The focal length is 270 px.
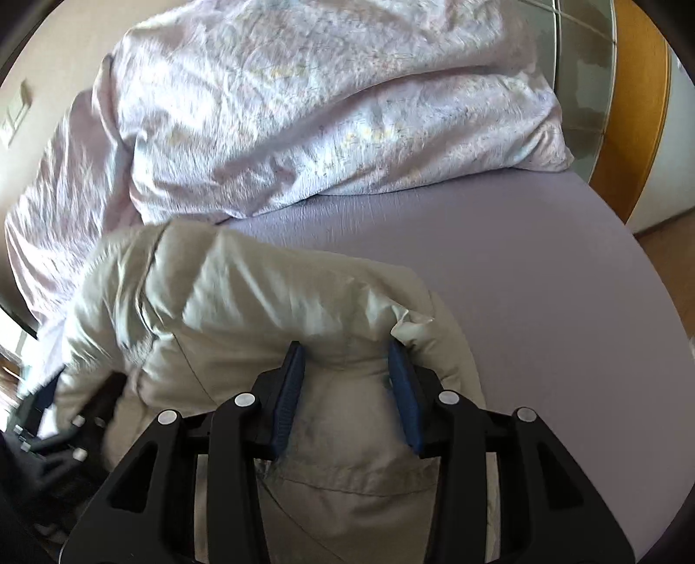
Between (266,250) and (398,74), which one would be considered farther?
(398,74)

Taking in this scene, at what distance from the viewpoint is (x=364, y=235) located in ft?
0.81

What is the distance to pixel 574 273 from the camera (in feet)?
0.56

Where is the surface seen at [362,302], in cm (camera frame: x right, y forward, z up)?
(0.7, 11.2, -0.8)

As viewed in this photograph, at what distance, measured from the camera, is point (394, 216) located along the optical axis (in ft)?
0.84

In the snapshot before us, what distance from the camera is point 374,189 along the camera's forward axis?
10.57 inches

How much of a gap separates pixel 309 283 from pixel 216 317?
1.75 inches

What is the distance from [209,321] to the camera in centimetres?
10.7

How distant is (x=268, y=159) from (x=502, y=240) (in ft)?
0.83

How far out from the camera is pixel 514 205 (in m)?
0.23

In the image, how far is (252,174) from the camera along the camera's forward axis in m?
0.27

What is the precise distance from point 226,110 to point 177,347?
23.8 centimetres

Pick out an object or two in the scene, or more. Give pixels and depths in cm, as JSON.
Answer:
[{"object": "jacket", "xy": [243, 295], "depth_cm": 11.0}]

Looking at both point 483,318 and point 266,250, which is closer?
point 266,250

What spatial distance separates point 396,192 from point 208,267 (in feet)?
0.72

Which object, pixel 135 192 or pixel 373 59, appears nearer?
pixel 373 59

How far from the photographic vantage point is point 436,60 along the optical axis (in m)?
0.18

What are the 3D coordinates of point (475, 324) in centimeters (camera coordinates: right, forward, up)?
(9.1, 17.3, -2.9)
